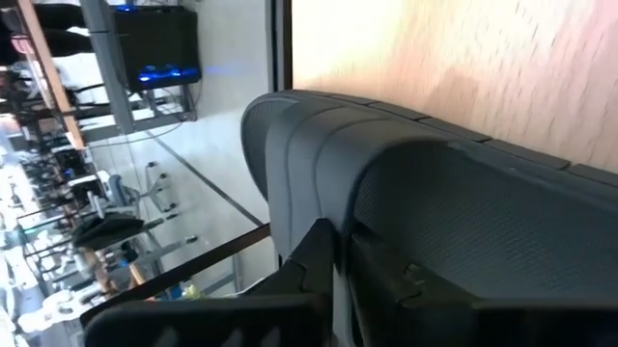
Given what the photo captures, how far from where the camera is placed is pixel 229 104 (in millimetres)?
2040

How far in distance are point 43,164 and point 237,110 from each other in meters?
3.888

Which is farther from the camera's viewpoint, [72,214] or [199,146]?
[72,214]

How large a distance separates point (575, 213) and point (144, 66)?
231.4 cm

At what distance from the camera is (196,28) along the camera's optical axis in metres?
2.044

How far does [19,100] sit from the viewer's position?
2.102m

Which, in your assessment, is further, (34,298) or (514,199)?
(34,298)

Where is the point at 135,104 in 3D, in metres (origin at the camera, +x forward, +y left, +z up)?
(2.383, 1.350, 0.551)

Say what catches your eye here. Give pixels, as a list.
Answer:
- black slide [463,222]

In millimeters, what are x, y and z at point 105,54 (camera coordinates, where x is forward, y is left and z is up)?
(1972, 1313, 778)

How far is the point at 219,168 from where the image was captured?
247.0 centimetres

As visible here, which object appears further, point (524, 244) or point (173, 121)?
point (173, 121)

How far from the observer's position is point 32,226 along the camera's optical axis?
4099 millimetres

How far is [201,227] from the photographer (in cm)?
329.2

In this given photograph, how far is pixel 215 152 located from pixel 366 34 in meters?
2.391

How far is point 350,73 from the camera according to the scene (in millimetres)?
203

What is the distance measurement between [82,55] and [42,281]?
3.362 m

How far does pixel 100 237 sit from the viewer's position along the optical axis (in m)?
3.325
